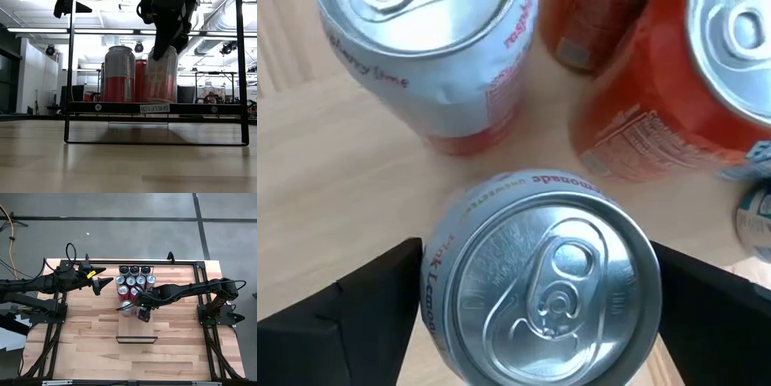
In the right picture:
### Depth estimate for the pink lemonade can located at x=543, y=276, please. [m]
0.082 m

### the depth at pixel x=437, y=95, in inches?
3.9 in

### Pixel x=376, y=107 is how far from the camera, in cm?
20.6 cm

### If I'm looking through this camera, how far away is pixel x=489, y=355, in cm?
8.1 cm

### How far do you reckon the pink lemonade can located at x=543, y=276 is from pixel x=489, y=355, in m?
0.022 m

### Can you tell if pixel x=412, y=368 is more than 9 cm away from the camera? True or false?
true

